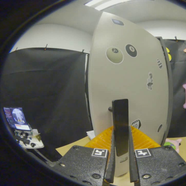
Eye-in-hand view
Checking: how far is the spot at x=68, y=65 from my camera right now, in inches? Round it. ~49in
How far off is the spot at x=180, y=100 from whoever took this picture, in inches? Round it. ~21in
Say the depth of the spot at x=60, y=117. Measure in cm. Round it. ~113cm
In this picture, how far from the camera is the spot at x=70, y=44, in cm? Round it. ~146cm
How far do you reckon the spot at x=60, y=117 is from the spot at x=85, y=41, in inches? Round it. ~73in
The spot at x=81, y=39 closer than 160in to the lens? yes
